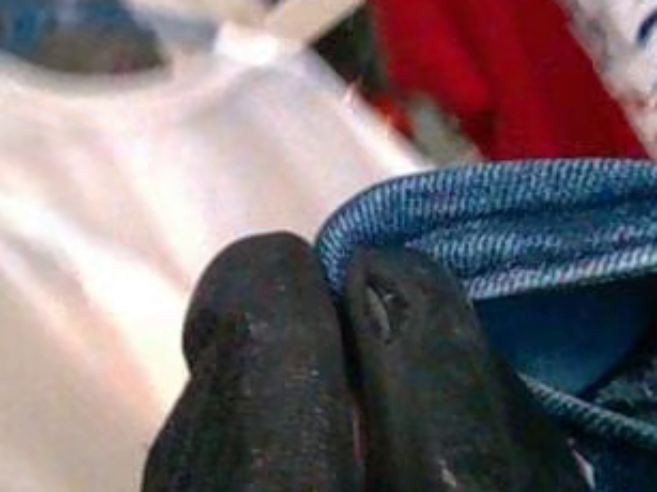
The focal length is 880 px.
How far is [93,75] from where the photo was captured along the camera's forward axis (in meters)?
0.404

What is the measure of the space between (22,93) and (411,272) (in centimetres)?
38.1

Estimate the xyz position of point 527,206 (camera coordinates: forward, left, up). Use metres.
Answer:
(0.101, -0.022, 0.005)

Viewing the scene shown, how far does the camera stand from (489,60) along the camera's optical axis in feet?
2.098

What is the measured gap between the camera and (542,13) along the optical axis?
0.606 m

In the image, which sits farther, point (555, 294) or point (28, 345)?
point (28, 345)

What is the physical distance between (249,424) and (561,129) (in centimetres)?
64.3

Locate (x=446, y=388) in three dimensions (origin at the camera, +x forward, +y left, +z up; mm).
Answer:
(68, -9, -11)

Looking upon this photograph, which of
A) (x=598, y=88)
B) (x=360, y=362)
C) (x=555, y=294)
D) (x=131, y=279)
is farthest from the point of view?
(x=598, y=88)

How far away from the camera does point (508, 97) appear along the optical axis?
2.167ft

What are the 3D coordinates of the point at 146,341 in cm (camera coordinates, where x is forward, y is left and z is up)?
(38.5, 8.1, -4.2)

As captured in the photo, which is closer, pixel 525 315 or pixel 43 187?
pixel 525 315

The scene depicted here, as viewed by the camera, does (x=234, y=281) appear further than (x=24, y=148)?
No

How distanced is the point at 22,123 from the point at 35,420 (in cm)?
16.3

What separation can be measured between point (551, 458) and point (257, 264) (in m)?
0.033

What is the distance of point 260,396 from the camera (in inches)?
2.61

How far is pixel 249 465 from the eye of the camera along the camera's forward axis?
62 mm

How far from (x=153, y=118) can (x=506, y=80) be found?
1.076 feet

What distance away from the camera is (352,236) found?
0.095 m

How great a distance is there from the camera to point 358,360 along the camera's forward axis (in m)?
0.077

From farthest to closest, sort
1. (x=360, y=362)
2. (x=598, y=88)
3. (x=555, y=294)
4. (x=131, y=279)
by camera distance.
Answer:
(x=598, y=88) > (x=131, y=279) > (x=555, y=294) > (x=360, y=362)

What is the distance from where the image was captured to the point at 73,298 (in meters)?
0.381

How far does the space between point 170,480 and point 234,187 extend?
14.31 inches
